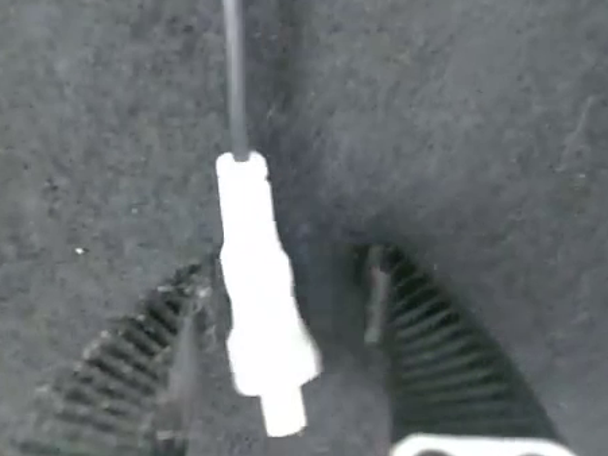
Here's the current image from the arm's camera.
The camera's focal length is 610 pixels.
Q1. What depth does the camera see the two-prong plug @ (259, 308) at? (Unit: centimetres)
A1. Roughly 11.0 cm from the viewpoint.

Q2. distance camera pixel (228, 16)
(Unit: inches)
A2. About 3.8 in.

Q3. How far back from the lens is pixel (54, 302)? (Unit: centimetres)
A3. 12.2 cm.

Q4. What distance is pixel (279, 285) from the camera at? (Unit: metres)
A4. It's about 0.110 m away.

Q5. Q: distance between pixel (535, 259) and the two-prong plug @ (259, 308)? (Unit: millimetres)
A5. About 55 mm, straight-line.

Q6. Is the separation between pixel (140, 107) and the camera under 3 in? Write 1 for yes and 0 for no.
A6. 0

